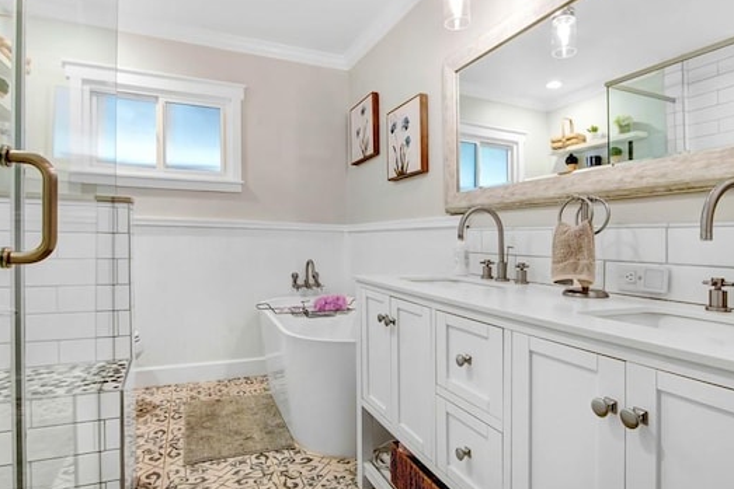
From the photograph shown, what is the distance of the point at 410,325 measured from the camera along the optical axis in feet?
4.30

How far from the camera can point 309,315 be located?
2884 mm

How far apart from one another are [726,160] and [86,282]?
1990mm

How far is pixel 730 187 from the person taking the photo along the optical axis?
0.81 meters

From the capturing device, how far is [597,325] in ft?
2.34

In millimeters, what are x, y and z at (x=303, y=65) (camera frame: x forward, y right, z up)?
(3478, -502, 1452)

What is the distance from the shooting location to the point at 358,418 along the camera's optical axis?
1719 millimetres

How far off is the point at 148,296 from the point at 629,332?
3060mm

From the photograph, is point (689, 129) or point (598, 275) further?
point (598, 275)

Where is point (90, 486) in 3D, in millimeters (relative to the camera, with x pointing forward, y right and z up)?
(1385, -889, -785)

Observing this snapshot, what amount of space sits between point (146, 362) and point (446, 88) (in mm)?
2655

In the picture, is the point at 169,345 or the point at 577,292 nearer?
the point at 577,292

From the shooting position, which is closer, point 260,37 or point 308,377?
point 308,377

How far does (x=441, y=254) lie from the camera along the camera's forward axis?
224 cm

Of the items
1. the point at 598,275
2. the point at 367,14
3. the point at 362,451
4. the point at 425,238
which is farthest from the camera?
the point at 367,14

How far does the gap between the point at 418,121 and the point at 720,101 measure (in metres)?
1.55

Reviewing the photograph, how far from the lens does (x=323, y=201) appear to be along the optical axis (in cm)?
353

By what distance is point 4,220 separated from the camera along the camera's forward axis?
123 centimetres

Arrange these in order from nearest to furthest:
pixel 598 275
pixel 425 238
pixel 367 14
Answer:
pixel 598 275
pixel 425 238
pixel 367 14

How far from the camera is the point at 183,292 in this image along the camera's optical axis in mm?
3103

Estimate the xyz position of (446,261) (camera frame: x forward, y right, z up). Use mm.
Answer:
(2186, 425, -90)

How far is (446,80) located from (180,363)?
2588 millimetres

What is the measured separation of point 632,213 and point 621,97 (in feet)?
1.16
